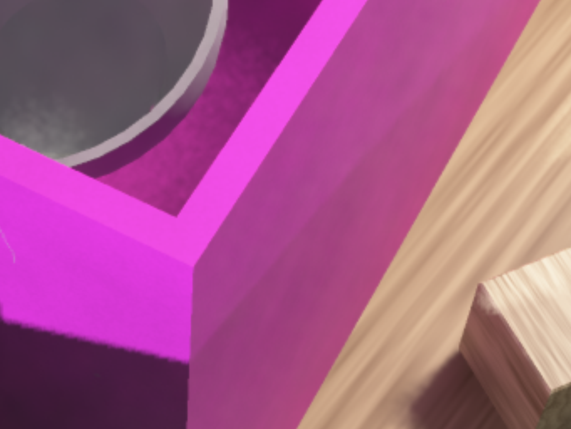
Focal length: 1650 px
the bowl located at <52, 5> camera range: 462 mm
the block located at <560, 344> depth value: 417 mm
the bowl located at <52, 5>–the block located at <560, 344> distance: 169 mm
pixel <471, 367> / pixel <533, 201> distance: 60 mm
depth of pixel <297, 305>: 362 mm
